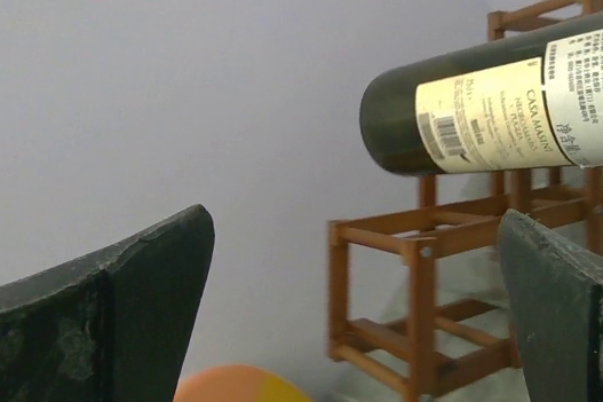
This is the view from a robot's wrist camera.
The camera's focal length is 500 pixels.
In the frame, are the jaws right or left of the white label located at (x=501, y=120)?
Answer: left
Advancing 0.06 m: do the gripper fingertips stop short of the white label?
Answer: yes
